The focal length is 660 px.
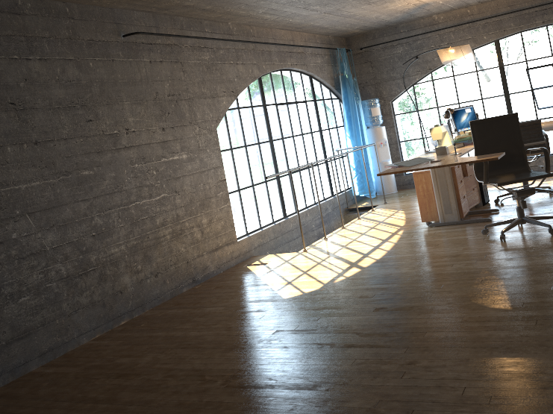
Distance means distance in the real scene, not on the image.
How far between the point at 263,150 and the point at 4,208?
1184 inches

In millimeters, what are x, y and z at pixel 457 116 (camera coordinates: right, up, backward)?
(2177, 1093, -7981)

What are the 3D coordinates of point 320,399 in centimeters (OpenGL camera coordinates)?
(20, -86, -311)

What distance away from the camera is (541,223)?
5.58 m

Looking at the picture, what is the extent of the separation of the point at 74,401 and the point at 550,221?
4.39 metres

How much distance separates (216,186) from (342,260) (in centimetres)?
145

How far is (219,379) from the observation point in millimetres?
3585

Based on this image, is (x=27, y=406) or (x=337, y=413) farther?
(x=27, y=406)

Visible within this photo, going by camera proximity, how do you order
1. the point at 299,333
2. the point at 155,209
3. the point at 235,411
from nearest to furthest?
the point at 235,411, the point at 299,333, the point at 155,209

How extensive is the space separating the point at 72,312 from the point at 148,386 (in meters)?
1.29

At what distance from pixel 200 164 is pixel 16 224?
89.7 inches

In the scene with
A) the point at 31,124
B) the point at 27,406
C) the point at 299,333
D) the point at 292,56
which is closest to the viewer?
the point at 27,406

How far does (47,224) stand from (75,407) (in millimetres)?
1460

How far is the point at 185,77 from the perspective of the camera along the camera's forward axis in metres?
6.22

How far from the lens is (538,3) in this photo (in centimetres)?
903

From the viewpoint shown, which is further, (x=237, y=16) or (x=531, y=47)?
(x=531, y=47)

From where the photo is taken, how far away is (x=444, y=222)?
6734 millimetres

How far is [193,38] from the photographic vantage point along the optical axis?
616cm

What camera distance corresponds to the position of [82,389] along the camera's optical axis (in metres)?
3.80

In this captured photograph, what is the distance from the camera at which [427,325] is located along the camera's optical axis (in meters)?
3.85

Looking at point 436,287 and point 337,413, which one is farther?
point 436,287

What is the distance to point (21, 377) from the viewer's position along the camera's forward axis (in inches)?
167

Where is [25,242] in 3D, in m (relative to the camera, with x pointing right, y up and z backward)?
(-1.67, -0.24, -4.37)
